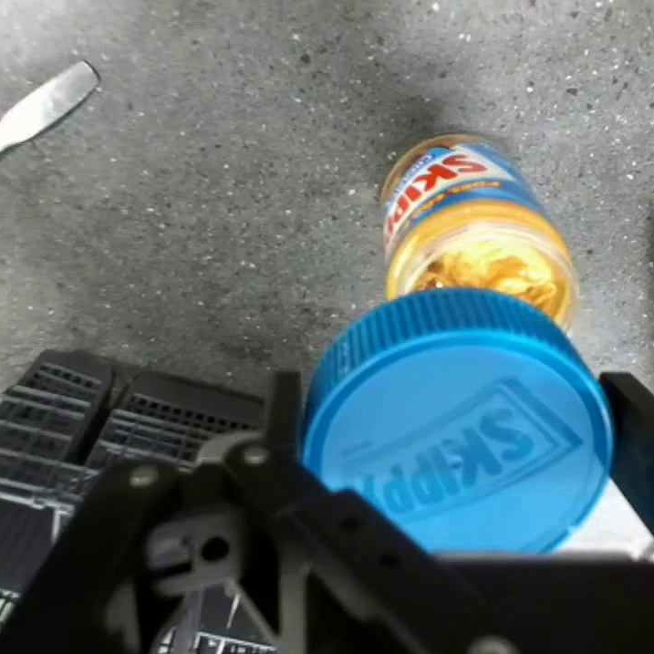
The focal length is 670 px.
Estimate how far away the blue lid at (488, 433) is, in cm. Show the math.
Real size ~ 6.9 cm
Edges: (338, 337), (594, 501)
Apparent size = sqrt((594 - 338)**2 + (501 - 337)**2) = 304 px
Depth = focal length * real size / apparent size = 670 * 6.9 / 304 = 15.2 cm
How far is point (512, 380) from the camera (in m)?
0.142
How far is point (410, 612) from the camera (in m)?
0.075
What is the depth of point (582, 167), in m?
0.343
